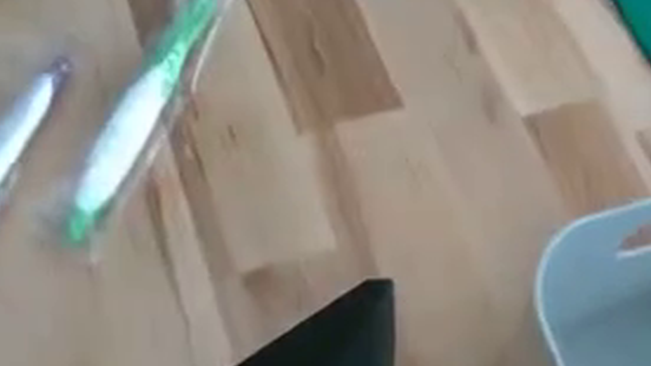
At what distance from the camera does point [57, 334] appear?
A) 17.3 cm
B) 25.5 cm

B)

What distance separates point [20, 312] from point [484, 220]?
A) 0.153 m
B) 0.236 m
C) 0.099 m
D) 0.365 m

A)

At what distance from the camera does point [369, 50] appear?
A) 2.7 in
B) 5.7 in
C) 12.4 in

C)

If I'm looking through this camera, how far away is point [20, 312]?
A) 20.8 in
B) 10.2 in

B)

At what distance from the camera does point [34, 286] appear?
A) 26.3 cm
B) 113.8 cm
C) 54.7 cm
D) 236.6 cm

A)

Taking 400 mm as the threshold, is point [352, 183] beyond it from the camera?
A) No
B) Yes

A)

